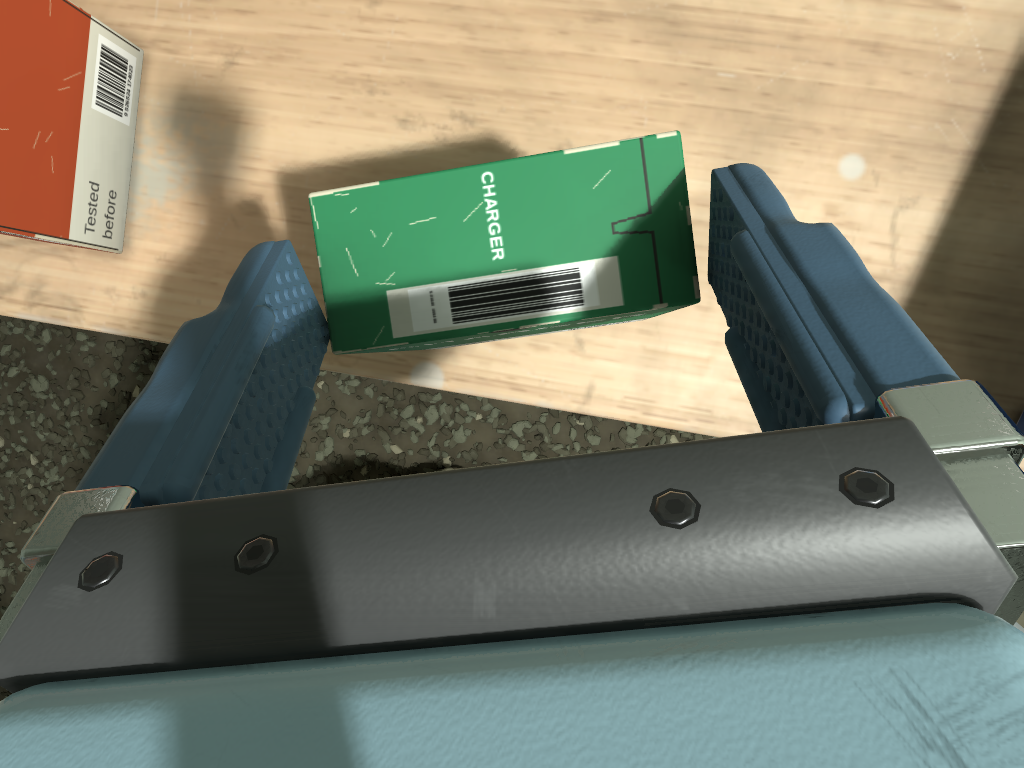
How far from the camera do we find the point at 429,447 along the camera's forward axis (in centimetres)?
118.0

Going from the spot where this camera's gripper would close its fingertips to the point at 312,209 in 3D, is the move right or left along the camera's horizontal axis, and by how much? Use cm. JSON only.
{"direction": "left", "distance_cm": 4.7}

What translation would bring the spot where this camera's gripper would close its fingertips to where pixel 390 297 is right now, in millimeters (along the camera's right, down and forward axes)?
(-28, 9, 4)

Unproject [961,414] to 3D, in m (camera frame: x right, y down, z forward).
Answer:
(0.053, 0.004, 0.074)

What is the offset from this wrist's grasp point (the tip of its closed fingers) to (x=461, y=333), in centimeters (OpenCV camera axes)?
(-1.0, 1.8, 0.3)

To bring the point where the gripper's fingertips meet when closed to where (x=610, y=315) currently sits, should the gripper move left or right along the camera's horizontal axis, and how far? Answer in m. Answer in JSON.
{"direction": "right", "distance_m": 0.025}

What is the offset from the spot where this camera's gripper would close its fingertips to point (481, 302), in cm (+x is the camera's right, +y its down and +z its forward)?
(-0.5, 1.0, 0.2)

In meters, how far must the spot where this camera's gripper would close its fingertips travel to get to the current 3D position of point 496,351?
0.124

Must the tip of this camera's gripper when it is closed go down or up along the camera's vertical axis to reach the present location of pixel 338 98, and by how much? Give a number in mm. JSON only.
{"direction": "up", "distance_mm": 93}

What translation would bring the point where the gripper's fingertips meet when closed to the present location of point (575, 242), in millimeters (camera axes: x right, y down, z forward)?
(17, -3, -2)

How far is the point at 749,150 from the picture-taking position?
25.8 cm

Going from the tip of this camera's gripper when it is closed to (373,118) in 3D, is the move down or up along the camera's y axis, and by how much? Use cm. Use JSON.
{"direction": "up", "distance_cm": 8.4}

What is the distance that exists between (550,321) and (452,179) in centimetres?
4.1

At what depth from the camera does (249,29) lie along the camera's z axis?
0.901 feet

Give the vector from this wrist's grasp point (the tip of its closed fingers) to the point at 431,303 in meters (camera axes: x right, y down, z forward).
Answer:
(-0.018, 0.010, 0.003)

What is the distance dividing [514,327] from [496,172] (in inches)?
1.44

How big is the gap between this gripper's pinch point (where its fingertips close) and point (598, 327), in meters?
0.124

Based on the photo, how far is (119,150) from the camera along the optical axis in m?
0.275

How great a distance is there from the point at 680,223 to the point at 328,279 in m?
0.085

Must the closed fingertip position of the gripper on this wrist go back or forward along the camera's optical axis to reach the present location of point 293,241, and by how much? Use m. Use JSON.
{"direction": "forward", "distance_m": 0.128}
